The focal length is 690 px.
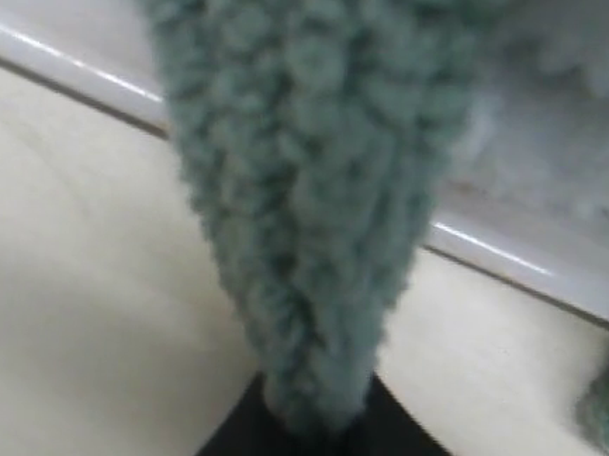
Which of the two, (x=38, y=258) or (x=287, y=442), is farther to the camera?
(x=38, y=258)

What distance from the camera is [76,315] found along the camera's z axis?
13.5cm

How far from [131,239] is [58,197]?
0.053ft

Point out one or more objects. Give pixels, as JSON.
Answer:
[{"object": "scarf", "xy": [308, 169]}]

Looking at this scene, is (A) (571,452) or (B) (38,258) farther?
(A) (571,452)

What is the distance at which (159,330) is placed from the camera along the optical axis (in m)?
0.139

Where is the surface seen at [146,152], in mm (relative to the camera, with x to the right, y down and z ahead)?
(-31, -15, 137)

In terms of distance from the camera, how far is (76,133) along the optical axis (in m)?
0.134

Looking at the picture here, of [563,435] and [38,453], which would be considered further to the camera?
[563,435]

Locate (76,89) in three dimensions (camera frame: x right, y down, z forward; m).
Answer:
(-0.044, -0.027, 0.135)

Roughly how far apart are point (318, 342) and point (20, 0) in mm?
94

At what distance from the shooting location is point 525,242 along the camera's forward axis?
0.486 feet

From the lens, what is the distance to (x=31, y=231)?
13.3cm

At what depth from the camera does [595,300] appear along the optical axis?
0.152 metres

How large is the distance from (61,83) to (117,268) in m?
0.037

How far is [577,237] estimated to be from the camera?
14.9 cm

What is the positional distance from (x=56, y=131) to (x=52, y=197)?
1.3 cm

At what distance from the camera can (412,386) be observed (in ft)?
0.486
